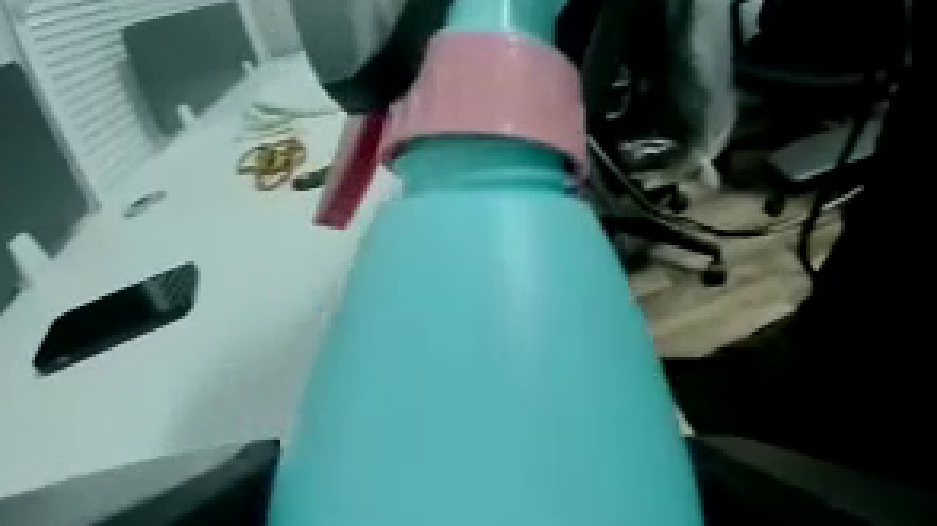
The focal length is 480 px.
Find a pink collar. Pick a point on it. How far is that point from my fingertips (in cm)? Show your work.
Where the fingertips would meet: pixel (507, 430), depth ≈ 11.0 cm
Pink collar: pixel (489, 94), depth ≈ 6.7 cm
Forward = object depth − fingertip depth = 6.7 − 11.0 = -4.3 cm
Right of the fingertips ≈ -0.6 cm
Down from the fingertips ≈ -7.0 cm
Straight-line distance = √(forward² + right² + down²) = √((-4.3)² + (-0.6)² + (-7.0)²) = 8.2 cm
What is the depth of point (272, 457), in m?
0.071
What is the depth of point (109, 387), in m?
0.272
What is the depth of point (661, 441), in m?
0.061
